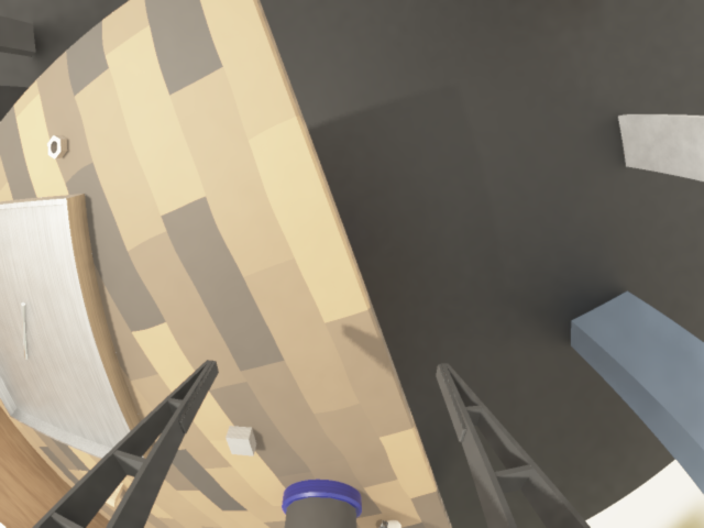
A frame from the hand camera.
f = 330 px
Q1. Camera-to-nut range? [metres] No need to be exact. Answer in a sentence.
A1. That's 0.17 metres.

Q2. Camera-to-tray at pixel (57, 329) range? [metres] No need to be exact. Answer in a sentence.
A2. That's 0.22 metres.

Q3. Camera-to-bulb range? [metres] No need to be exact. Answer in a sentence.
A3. That's 0.32 metres.

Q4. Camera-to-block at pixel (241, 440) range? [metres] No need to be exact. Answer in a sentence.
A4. That's 0.25 metres.

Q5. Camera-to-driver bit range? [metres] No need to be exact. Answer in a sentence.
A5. That's 0.22 metres.

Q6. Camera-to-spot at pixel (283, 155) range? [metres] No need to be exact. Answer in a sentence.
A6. That's 0.19 metres.

